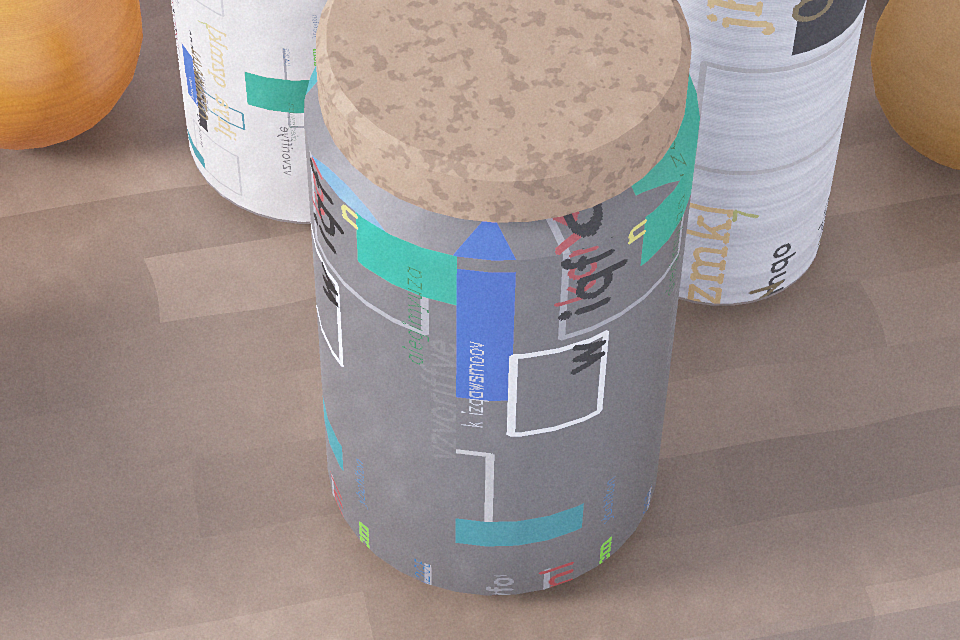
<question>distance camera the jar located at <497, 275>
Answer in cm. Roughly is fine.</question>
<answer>43 centimeters from the camera.</answer>
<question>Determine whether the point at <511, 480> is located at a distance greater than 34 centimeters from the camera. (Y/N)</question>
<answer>Y</answer>
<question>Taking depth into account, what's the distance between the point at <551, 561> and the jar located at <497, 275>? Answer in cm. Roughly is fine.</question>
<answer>It comes to 10 centimeters.</answer>
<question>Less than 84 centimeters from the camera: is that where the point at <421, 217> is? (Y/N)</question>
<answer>Y</answer>
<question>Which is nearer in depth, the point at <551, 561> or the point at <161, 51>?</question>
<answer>Looks like the point at <551, 561>.</answer>
